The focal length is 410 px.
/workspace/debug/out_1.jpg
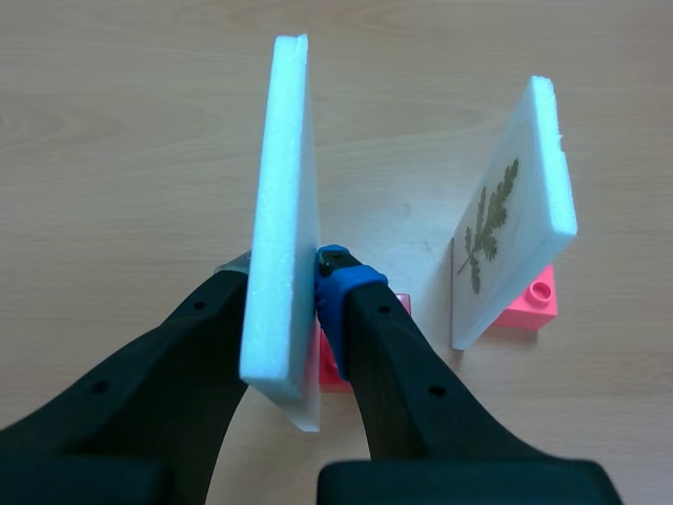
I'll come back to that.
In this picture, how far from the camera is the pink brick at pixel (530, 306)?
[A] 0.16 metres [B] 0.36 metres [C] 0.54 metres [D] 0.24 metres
A

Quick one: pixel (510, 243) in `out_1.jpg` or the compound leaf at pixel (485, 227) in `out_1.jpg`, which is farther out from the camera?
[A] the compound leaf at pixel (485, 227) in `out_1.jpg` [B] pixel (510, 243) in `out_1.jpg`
A

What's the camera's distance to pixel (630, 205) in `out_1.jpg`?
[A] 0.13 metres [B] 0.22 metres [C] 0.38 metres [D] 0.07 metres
B

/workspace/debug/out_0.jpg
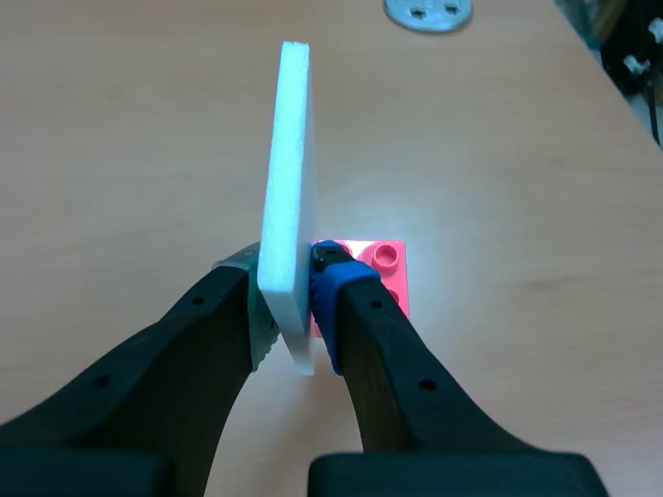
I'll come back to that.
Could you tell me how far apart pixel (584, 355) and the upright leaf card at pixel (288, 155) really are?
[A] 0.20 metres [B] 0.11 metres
A

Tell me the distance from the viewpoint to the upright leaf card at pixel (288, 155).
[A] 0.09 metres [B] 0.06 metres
A

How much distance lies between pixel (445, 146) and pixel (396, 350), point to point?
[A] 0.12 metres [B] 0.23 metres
B

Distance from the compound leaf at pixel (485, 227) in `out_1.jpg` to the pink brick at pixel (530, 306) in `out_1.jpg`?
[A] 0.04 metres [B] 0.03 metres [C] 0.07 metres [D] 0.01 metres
A

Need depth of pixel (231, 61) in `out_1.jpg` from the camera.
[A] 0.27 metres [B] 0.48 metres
A

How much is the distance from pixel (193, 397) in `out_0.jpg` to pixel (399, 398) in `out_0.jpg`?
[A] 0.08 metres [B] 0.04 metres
B

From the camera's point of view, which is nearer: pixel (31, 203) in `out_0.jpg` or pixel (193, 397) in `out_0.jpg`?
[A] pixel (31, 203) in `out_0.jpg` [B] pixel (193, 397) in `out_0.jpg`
B

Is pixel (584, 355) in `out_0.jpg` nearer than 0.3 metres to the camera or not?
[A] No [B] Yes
B

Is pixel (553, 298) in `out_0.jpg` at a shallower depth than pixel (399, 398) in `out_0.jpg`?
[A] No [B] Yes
A

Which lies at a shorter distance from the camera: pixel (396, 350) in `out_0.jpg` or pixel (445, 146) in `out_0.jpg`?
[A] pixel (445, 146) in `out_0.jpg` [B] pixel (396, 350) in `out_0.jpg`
B

